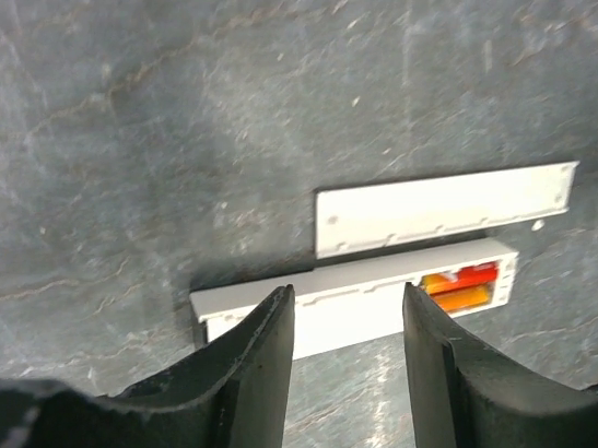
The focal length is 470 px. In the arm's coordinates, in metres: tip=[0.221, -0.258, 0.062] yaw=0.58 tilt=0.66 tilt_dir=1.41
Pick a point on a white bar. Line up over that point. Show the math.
White bar: at (372, 216)
Where the gripper would land: (288, 240)
Offset right in the picture ≈ 0.037 m
Offset up in the picture ≈ 0.004 m
Picture right, in the arm's axes = (cos(yaw), sin(yaw)) = (cos(0.58), sin(0.58)) = (0.836, 0.548)
Picture up, in the arm's axes = (-sin(yaw), cos(yaw)) = (-0.548, 0.836)
Move = offset right * picture right + offset up * picture up = 0.037 * (0.836, 0.548) + 0.004 * (-0.548, 0.836) = (0.029, 0.024) m
Target = tip + move = (0.221, -0.258) + (0.029, 0.024) = (0.250, -0.234) m
Distance to move = sqrt(0.029^2 + 0.024^2) = 0.038 m
Lined up to begin with (within 0.02 m)? 0.038 >= 0.02, so no
